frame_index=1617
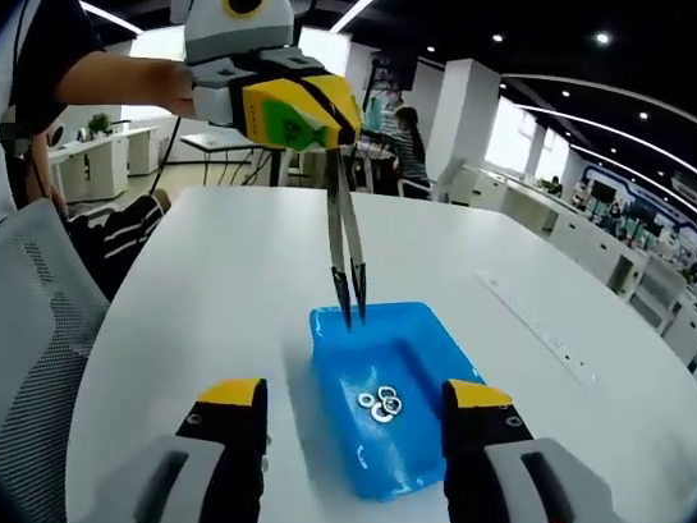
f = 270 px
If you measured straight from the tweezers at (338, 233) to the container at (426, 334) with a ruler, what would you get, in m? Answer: approximately 0.18 meters
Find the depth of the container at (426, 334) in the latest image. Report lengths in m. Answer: approximately 0.26 meters
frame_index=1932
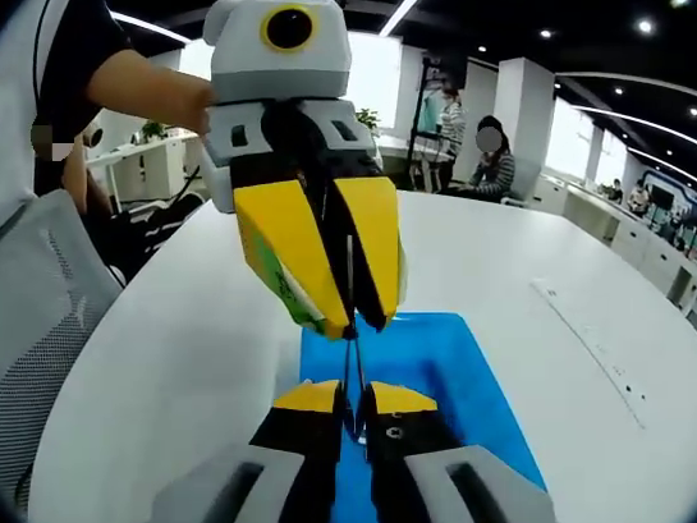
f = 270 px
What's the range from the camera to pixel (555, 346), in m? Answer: approximately 0.23 meters
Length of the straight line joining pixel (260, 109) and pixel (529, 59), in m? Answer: approximately 4.62 meters
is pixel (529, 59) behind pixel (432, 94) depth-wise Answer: yes
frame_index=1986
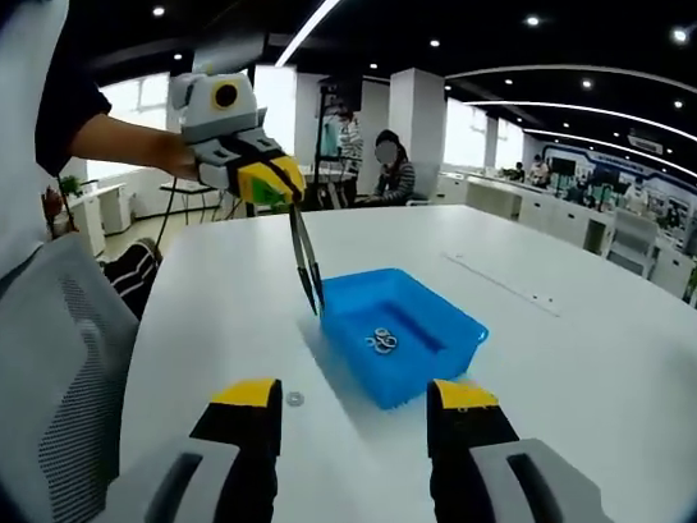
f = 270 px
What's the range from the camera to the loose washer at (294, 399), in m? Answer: approximately 0.21 meters
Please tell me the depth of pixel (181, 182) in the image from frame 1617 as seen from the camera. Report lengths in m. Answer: approximately 2.88 meters
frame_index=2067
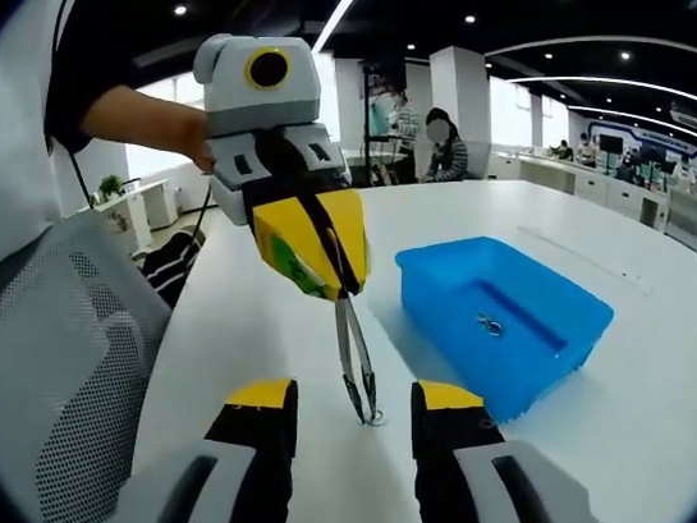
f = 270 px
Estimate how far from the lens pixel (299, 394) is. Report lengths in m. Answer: approximately 0.17 meters
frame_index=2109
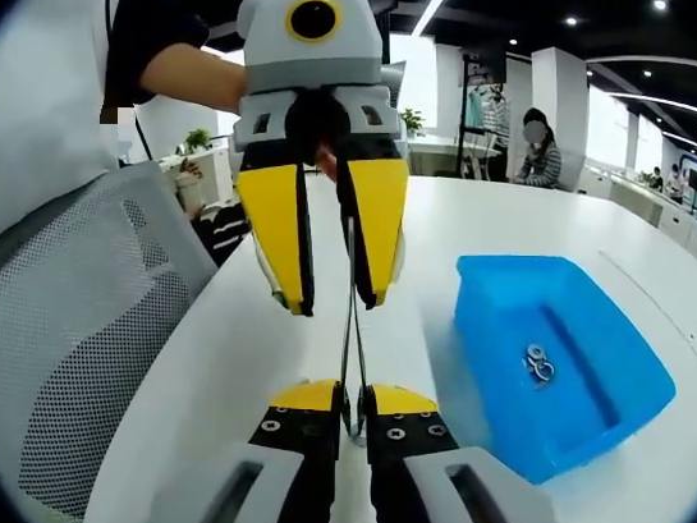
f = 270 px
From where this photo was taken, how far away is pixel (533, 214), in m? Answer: approximately 0.45 meters
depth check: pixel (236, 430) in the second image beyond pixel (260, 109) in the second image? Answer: yes
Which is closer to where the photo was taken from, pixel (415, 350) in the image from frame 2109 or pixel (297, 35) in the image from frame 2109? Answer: pixel (297, 35) in the image from frame 2109
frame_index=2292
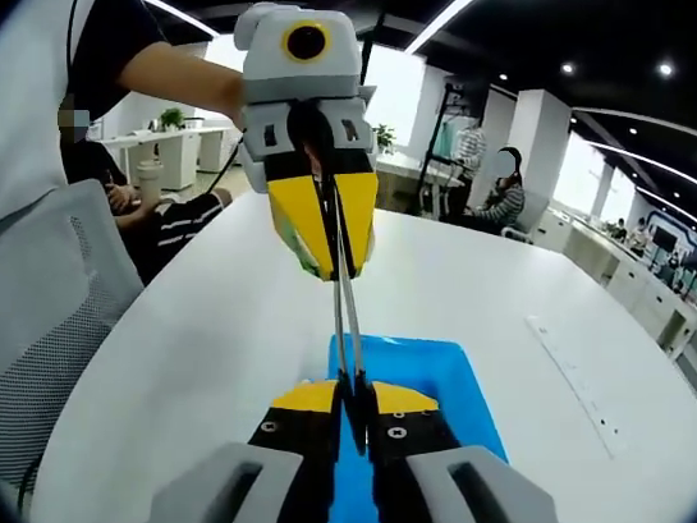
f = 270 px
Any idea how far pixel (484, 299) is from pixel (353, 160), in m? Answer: approximately 0.39 meters
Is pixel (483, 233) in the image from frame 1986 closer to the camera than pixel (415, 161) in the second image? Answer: yes
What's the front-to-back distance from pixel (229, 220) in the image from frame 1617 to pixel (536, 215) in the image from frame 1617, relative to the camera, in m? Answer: approximately 2.08 meters
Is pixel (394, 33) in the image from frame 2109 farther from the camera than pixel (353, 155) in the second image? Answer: yes
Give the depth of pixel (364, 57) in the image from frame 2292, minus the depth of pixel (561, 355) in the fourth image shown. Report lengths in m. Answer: 0.65 meters
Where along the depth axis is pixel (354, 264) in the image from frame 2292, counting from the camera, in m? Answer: approximately 0.10 meters
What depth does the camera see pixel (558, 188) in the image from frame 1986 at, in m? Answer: approximately 3.95 meters
